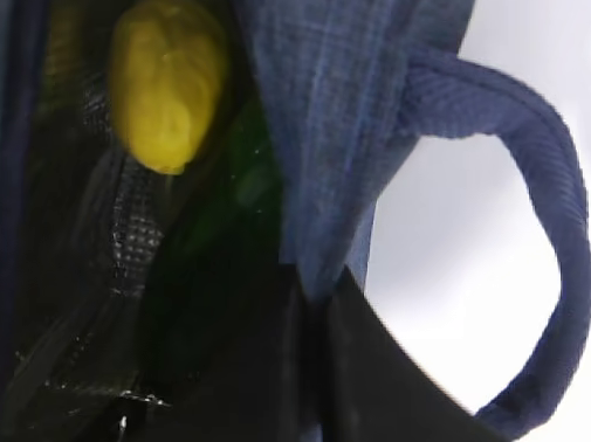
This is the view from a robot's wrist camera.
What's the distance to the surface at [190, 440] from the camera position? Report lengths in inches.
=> roughly 2.6 inches
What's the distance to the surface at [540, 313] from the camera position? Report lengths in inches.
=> roughly 11.8 inches
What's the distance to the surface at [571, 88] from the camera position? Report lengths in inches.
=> roughly 10.9 inches
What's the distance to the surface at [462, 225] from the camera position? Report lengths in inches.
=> roughly 12.0 inches
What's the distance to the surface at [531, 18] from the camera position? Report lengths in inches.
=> roughly 10.9 inches
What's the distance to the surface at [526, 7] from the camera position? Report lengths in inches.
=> roughly 10.9 inches
